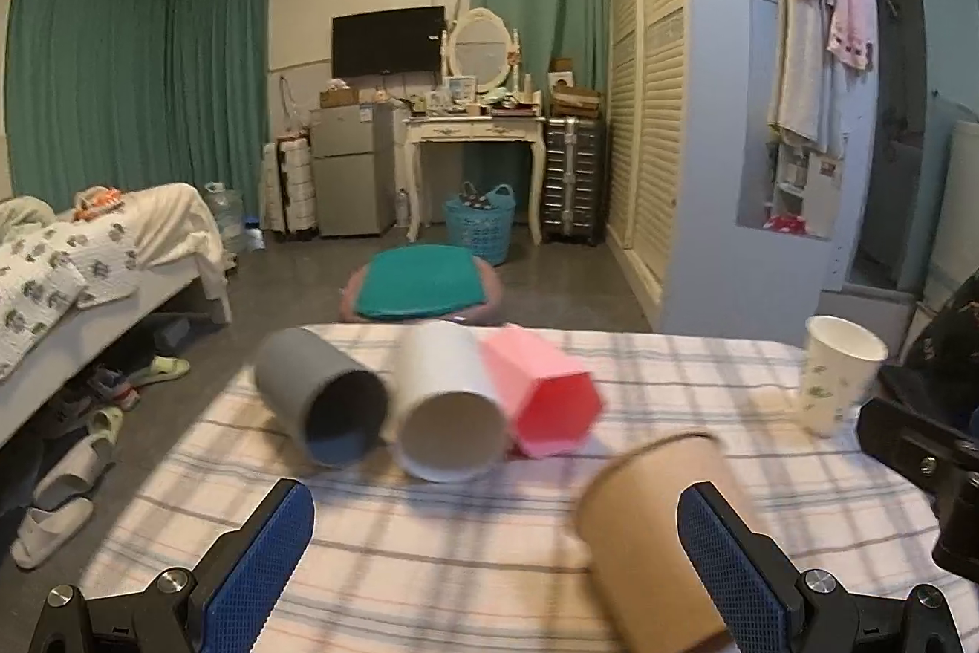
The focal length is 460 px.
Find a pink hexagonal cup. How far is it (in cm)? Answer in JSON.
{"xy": [549, 399], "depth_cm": 28.1}
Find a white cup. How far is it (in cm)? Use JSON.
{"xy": [846, 355], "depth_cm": 26.1}
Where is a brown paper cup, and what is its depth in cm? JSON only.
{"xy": [656, 600], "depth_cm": 15.1}
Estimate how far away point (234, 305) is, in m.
1.801
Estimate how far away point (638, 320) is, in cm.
167.5
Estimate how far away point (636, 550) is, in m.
0.166
